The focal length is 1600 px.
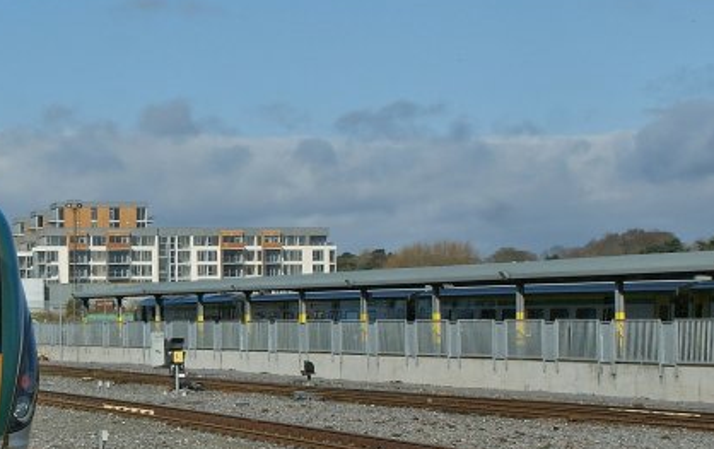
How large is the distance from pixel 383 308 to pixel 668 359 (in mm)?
17725

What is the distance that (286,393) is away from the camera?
36.5 metres

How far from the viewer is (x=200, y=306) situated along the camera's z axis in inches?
2480

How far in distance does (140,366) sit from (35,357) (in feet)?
149

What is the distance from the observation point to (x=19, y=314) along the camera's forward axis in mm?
12724

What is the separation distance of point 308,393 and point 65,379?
494 inches

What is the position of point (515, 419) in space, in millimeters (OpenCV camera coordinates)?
(2733, 3396, 28094)

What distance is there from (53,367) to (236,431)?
3029 centimetres

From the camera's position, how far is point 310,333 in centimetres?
4995

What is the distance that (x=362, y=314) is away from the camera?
52652mm

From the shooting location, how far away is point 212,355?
181ft

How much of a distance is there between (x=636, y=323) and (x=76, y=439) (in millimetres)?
16458

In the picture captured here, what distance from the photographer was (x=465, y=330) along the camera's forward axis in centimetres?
4328

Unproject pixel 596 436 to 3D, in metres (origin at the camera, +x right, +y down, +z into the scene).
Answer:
(3.71, 3.30, 25.23)

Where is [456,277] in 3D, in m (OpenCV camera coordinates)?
(2.92, 1.57, 47.55)

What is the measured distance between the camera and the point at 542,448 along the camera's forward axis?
23.4 meters

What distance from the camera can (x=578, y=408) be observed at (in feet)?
97.6
